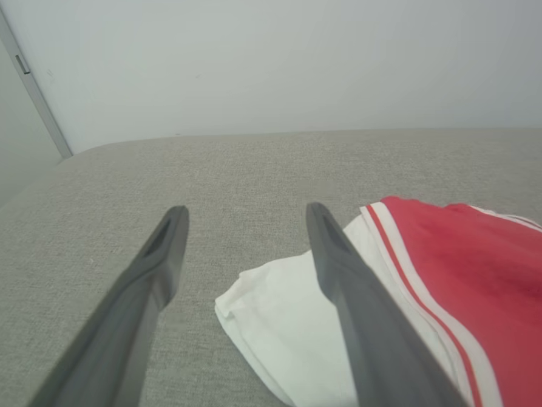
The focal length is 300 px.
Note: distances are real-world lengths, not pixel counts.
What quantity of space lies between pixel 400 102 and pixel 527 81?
0.214m

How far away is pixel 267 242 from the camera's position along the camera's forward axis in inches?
9.28

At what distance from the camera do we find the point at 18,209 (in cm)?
32.1

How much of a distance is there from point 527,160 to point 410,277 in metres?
0.229

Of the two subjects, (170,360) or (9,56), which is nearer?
(170,360)

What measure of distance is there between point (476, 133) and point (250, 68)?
14.80 inches

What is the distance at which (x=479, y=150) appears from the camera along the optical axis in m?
0.327

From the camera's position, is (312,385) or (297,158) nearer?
(312,385)

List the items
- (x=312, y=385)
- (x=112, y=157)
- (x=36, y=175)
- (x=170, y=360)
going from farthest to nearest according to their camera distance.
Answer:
(x=36, y=175), (x=112, y=157), (x=170, y=360), (x=312, y=385)

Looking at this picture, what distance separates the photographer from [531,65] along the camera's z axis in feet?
1.593

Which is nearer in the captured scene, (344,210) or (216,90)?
(344,210)

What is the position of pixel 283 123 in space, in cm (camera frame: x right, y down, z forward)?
(2.5, -16.1, 59.3)

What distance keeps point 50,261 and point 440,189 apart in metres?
0.345

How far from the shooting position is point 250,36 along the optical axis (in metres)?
0.505

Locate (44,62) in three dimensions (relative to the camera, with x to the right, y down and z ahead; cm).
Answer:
(-45.9, -28.5, 56.3)

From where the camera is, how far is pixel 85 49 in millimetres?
542

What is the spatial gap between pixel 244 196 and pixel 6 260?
22.0 centimetres

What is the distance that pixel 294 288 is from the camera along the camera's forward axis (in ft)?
0.643

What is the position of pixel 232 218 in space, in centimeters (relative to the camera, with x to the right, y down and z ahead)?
(-3.4, 1.3, 26.1)

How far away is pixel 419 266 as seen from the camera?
0.190 m

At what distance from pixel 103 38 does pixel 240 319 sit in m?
0.591

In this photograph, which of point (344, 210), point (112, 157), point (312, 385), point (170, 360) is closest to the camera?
point (312, 385)

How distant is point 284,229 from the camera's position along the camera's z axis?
0.802ft
